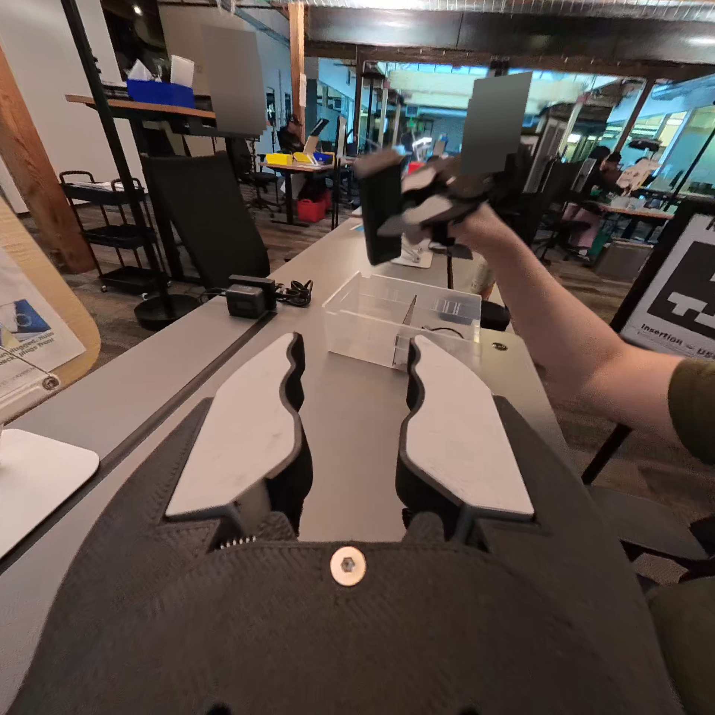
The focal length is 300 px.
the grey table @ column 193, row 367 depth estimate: 523 mm
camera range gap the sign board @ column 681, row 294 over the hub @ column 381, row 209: 235 mm
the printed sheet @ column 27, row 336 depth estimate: 272 mm
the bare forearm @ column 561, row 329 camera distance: 408 mm
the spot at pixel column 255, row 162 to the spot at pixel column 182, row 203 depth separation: 3607 mm
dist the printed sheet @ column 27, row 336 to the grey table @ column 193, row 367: 254 mm
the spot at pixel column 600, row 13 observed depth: 3804 mm
